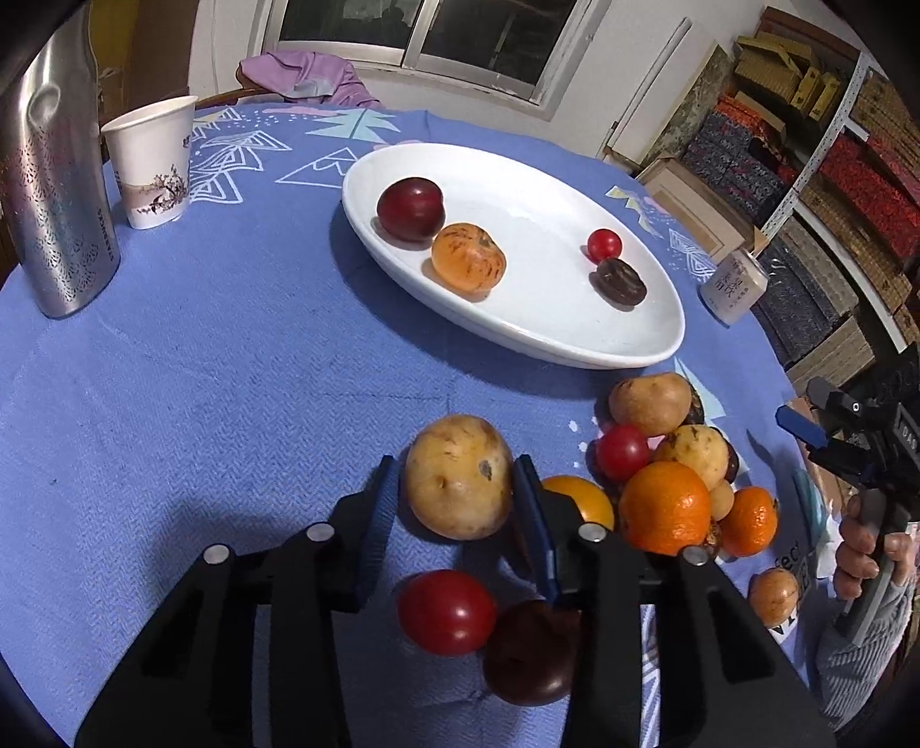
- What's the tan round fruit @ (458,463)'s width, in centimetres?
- 3.5 centimetres
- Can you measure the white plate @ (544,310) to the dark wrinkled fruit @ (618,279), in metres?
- 0.070 metres
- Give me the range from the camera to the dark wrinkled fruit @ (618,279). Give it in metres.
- 0.227 metres
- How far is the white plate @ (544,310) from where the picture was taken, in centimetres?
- 21.0 centimetres
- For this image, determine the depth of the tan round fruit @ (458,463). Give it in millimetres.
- 107 millimetres
